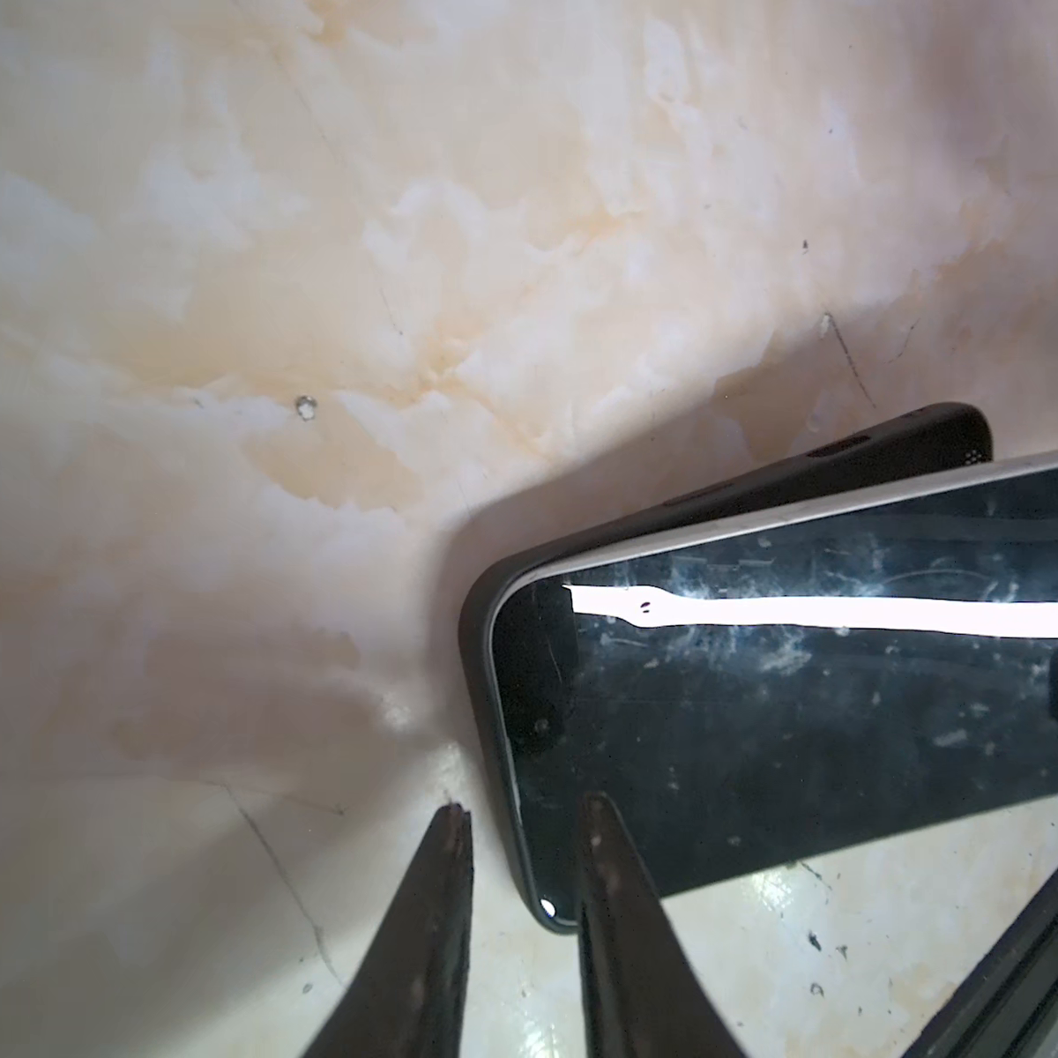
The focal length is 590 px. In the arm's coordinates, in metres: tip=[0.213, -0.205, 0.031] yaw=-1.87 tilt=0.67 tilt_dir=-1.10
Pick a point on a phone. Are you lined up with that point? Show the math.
Phone: at (808, 686)
Going straight down, the gripper lands at: (453, 784)
Gap right in the picture ≈ 0.064 m
Gap up in the picture ≈ 0.016 m
Picture right, in the arm's axes = (cos(yaw), sin(yaw)) = (cos(-1.87), sin(-1.87)) = (-0.295, -0.956)
Picture up, in the arm's axes = (-sin(yaw), cos(yaw)) = (0.956, -0.295)
Move = gap right × picture right + gap up × picture up = 0.064 × (-0.295, -0.956) + 0.016 × (0.956, -0.295) = (-0.004, -0.066) m
New position = tip + move = (0.213, -0.205) + (-0.004, -0.066) = (0.209, -0.271) m
Length of the move = √((-0.004)² + (-0.066)²) = 0.066 m
Lined up (within 0.02 m)? 0.066 ≥ 0.02, so no
